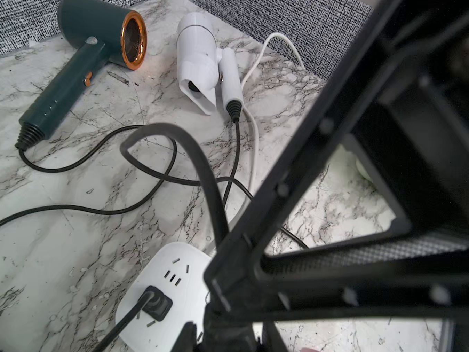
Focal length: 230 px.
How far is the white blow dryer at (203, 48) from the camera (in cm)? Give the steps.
Real size: about 14.9 cm
Edge pixels: (197, 12), (214, 111)
Size in pixels = sqrt((214 - 197)^2 + (111 - 12)^2) = 100 px
Depth = focal length * real size / size in pixels = 230 * 14.9 / 100 = 34.3 cm
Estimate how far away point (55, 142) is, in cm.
30.0
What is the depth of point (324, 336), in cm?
24.2
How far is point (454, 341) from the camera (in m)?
0.255
